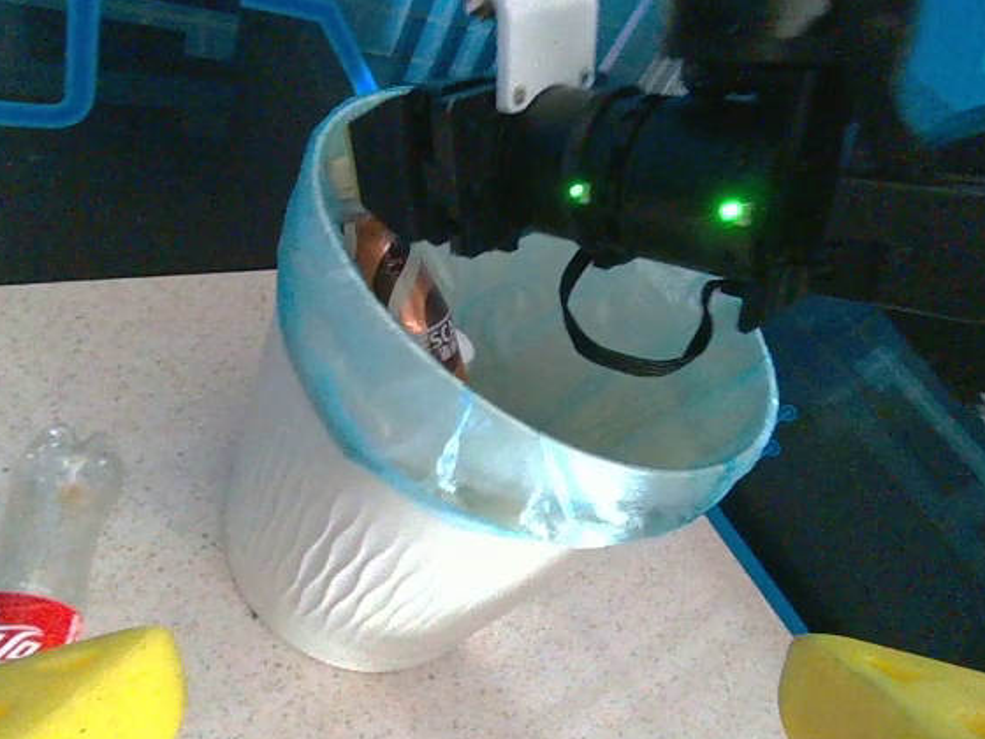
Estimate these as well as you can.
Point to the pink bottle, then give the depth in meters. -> This image doesn't seem to have a pink bottle in it.
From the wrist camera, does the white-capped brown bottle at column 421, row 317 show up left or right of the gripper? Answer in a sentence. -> For the white-capped brown bottle at column 421, row 317, it's left.
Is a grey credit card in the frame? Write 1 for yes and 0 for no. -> 0
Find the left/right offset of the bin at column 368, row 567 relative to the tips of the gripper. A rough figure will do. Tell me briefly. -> Best guess: 0.06 m left.
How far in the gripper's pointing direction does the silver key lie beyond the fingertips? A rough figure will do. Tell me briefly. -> I don't see any silver key in this image.
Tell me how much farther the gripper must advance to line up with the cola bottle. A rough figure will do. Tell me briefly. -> It's 0.22 m.
